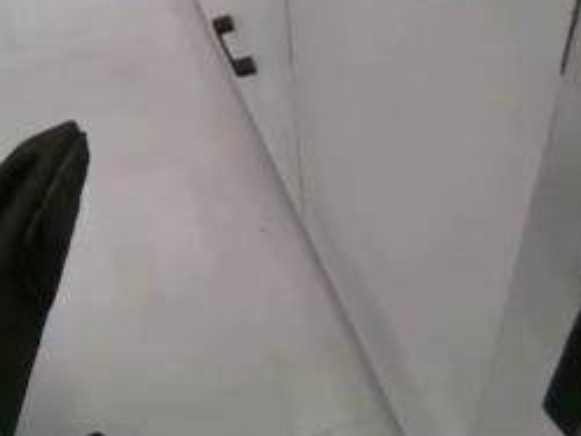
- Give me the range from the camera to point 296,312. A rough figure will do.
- 33 in.
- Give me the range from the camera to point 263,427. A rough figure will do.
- 30 in.
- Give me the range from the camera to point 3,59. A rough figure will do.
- 46 in.
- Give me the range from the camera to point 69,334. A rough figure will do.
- 33 in.
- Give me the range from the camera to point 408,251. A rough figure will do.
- 19 in.
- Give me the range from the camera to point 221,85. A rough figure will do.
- 43 in.
